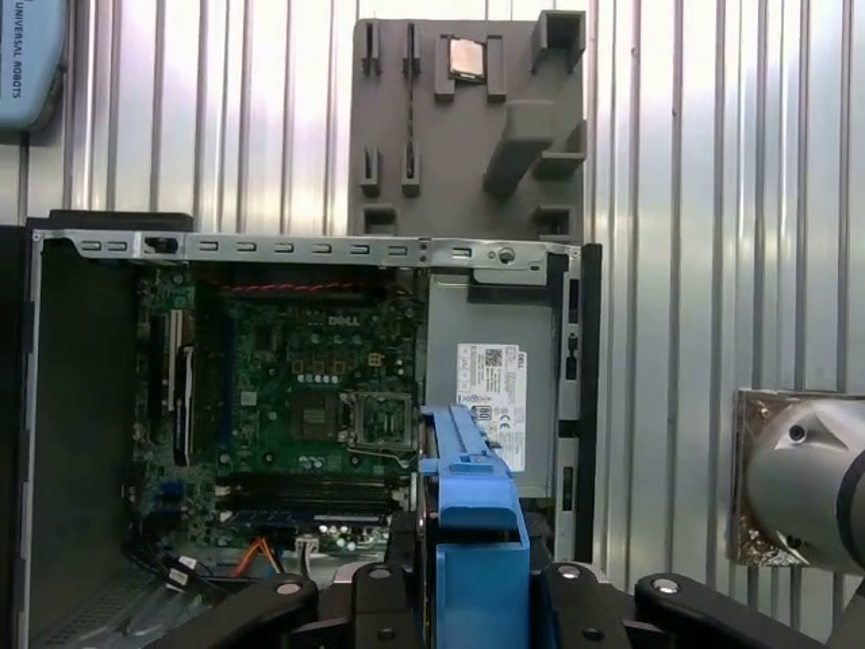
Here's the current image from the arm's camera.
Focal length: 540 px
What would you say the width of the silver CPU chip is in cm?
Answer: Approximately 3.1 cm.
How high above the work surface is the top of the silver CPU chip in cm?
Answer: It reaches 1.9 cm.
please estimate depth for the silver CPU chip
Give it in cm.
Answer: Roughly 47.3 cm from the viewpoint.
